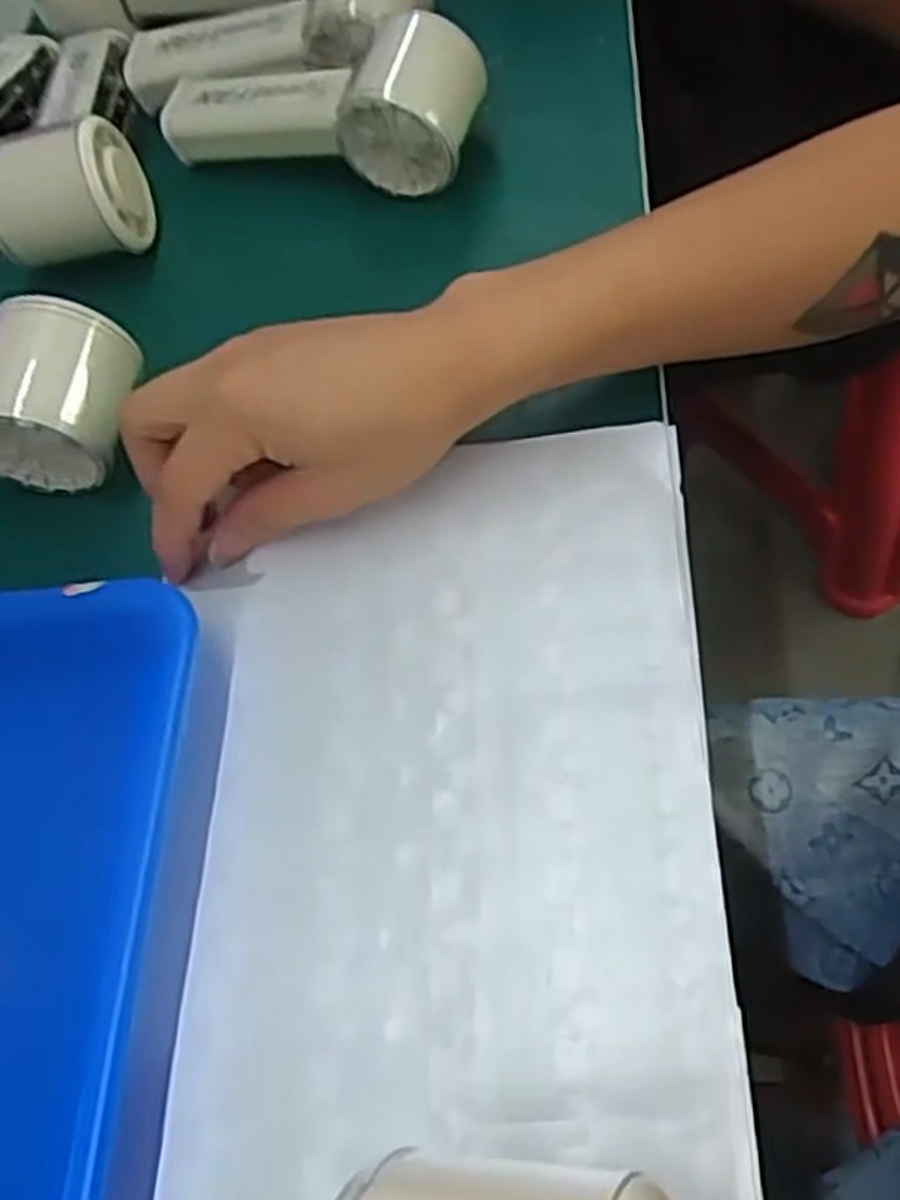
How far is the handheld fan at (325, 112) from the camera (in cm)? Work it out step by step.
Edge pixels: (172, 152), (484, 60)
Real span ~ 15.3 cm
Span in the image = sqrt((484 - 172)**2 + (152 - 60)**2) = 325 px
Focal length ~ 980 px
Depth = focal length * real span / span in the image = 980 * 15.3 / 325 = 46.1 cm
